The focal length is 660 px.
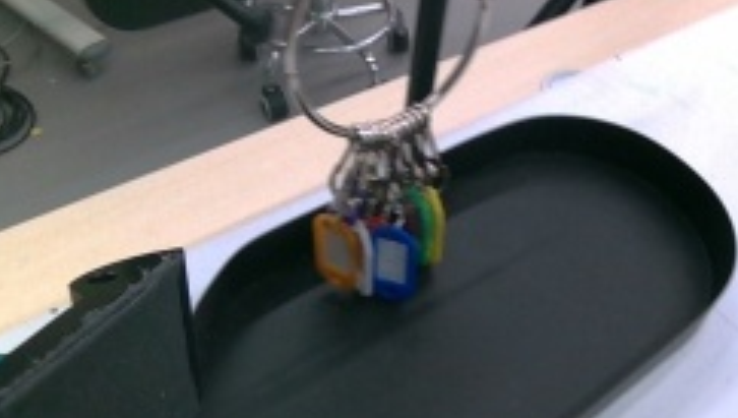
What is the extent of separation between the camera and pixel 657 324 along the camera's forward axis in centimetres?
31.9

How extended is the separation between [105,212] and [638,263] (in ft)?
0.976

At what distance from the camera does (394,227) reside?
294mm

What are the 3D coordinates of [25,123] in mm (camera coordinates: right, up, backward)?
(-661, 164, -1369)

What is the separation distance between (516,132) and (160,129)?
1.129 metres

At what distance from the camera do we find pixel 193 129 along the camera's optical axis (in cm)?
139.1

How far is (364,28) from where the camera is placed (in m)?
1.617

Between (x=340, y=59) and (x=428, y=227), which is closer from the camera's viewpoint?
(x=428, y=227)

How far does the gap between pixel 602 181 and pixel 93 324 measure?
0.362 meters

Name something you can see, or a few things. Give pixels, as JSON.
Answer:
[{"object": "large metal key ring", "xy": [394, 19]}]

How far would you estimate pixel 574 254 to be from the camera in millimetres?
351

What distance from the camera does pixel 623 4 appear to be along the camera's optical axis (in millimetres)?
579

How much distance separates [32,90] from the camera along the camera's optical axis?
1.454 meters

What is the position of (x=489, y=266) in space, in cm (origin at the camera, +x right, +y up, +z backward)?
(6.4, -3.1, -34.4)

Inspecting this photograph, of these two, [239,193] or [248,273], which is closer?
[248,273]

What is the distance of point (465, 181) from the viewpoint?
379 mm
